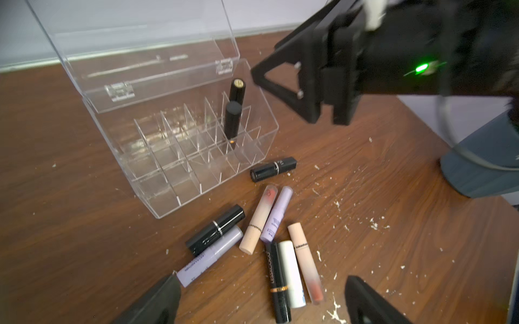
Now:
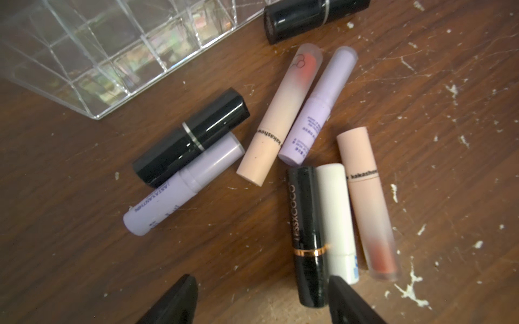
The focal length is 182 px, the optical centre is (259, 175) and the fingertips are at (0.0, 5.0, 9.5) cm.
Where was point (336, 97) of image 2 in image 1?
[285, 208]
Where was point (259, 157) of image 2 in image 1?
[251, 238]
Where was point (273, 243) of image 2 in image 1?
[259, 289]
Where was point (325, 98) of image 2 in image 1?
[280, 209]
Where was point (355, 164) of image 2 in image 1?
[297, 241]
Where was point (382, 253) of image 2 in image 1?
[316, 289]
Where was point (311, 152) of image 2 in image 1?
[276, 235]
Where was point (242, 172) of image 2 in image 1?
[242, 246]
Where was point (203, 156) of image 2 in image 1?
[222, 238]
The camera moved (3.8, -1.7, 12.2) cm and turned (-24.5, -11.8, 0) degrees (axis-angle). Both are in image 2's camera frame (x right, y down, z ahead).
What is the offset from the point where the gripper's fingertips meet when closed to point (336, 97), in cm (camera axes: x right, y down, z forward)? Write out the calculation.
In image 1: (285, 208)
Lens distortion: small, but non-square pixels can throw off triangulation
Estimated depth ≈ 12.1 cm
Right of the camera ≈ 5.1 cm
Down from the camera ≈ -4.9 cm
Offset = (right, down, depth) - fingertips = (5.1, -4.9, 12.1) - (0.0, 5.0, 9.5) = (5.1, -9.9, 2.6) cm
Would the fingertips close on that exact spot? no
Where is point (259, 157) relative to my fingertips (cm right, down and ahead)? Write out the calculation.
In image 1: (251, 238)
Lens distortion: small
Without the rotation = (251, 238) rotated by (24.5, 11.8, 0) degrees = (289, 158)
Disparity in x = 289 - 259 = 30 px
Pixels from centre = 289 - 259 = 30 px
Depth = (focal length * move right - pixels from centre * move ahead) / disparity = (182 * 3.8 - 30 * 12.2) / 30 = (691.6 - 366) / 30 = 325.6 / 30 = 10.9 cm
Right of the camera = (x - centre x) * depth / focal length = (259 - 259) * 10.9 / 182 = 0.0 cm
Down from the camera = (y - centre y) * depth / focal length = (157 - 175) * 10.9 / 182 = -1.1 cm
Offset = (right, down, depth) - fingertips = (0.0, -1.1, 10.9) - (0.0, 5.0, 9.5) = (0.0, -6.1, 1.4) cm
Would the fingertips close on that exact spot? no
